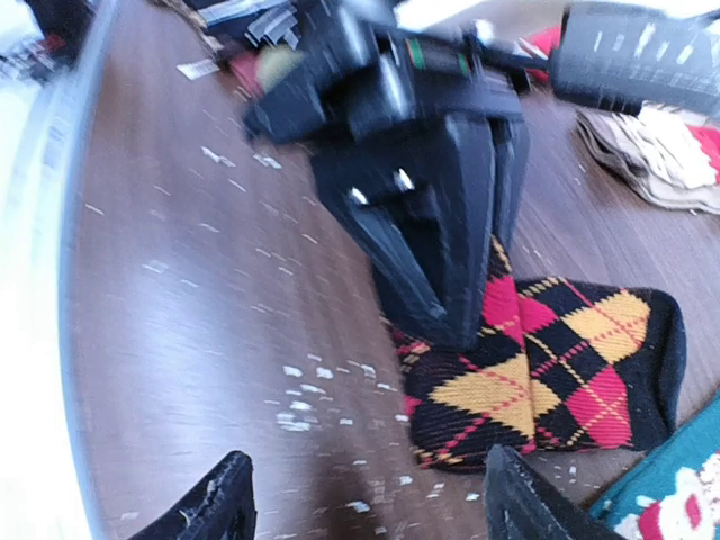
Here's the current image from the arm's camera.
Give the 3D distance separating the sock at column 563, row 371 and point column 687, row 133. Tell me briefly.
About 265 millimetres apart.
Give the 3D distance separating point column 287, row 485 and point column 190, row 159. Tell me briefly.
About 181 millimetres apart.
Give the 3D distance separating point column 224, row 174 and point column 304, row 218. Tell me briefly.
About 56 millimetres apart.
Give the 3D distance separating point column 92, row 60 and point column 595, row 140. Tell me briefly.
About 435 millimetres apart.
